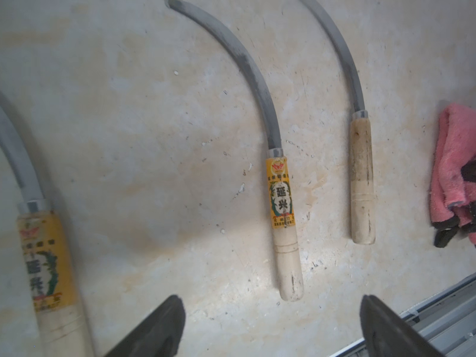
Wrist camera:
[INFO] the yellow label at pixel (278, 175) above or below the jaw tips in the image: above
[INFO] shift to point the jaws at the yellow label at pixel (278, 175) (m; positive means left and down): (-0.011, -0.016)
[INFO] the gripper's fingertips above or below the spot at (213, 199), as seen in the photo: below
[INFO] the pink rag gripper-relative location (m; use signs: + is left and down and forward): (-0.250, -0.038, +0.180)
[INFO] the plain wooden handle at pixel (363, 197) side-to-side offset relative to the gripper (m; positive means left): -0.102
